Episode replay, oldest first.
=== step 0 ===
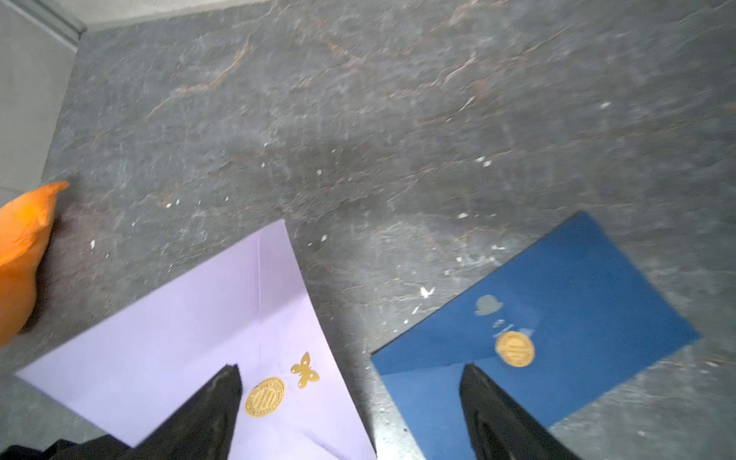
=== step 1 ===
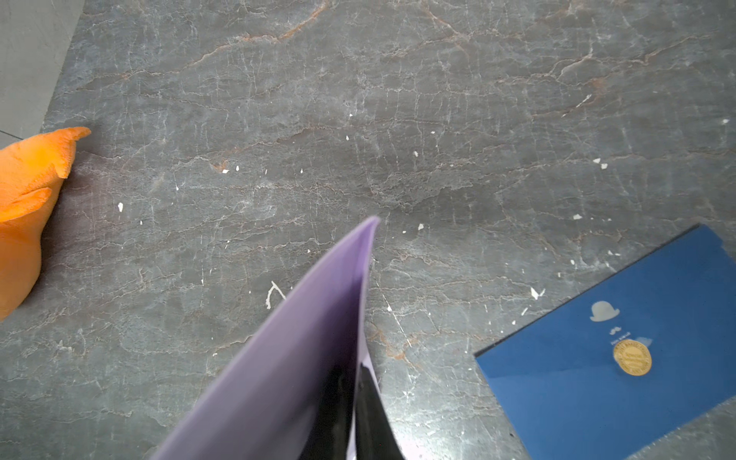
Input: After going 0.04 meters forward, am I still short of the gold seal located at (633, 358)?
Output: yes
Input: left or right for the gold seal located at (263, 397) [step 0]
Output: Should be left.
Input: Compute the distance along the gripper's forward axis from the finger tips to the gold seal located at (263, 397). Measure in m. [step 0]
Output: 0.040 meters or so.
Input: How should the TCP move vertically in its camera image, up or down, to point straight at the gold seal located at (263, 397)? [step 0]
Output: Down, in the image.
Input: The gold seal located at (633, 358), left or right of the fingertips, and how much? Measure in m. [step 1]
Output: 0.225 meters to the right.
